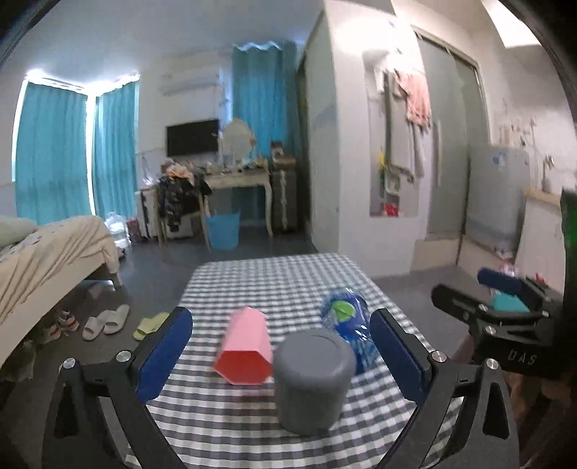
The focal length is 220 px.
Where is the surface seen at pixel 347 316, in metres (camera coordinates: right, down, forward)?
(0.081, 0.083, 0.252)

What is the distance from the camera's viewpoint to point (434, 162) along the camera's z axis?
1236 millimetres

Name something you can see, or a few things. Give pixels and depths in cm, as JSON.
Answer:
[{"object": "pink hexagonal cup", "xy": [245, 348], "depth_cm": 21.4}, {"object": "grey cup", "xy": [313, 379], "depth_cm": 13.5}, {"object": "checked tablecloth", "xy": [281, 281], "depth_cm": 46.7}]

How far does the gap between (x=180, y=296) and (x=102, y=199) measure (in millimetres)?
2787

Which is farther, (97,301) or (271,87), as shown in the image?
(271,87)

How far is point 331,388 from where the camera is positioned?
0.443ft

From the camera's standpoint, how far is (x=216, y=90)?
7.426ft

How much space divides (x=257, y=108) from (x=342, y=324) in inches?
111.70

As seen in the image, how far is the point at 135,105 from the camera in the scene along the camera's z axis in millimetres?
2263

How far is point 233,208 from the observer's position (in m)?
2.757

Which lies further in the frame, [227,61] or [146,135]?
[146,135]

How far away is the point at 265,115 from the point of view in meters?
2.419

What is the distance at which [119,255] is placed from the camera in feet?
6.301

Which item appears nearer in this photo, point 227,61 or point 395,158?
point 395,158

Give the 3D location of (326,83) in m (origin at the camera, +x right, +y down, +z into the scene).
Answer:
(0.320, -1.136, 1.209)

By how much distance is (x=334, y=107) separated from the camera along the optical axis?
1149 millimetres

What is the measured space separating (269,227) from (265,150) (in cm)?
97.5

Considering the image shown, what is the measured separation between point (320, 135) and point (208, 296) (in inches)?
64.20
